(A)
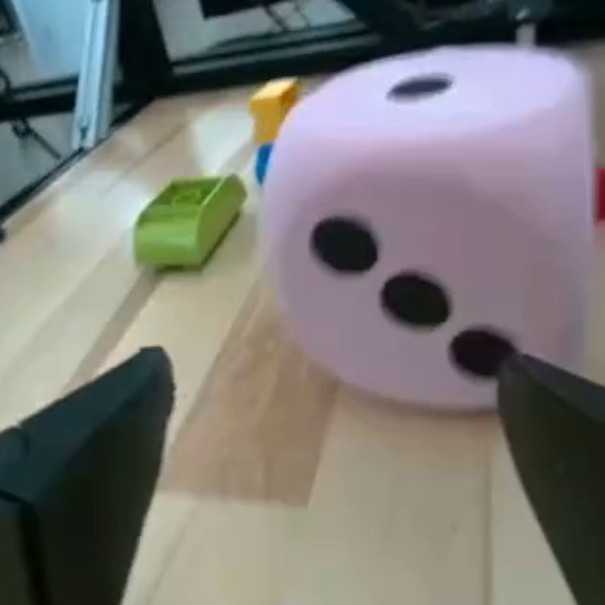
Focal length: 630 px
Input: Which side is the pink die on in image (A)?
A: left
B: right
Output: B: right
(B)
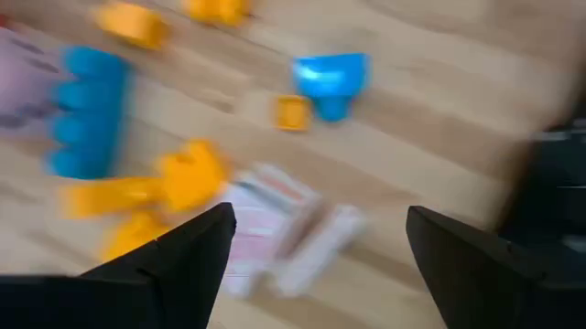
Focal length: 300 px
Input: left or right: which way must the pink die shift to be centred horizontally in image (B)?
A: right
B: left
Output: A: right
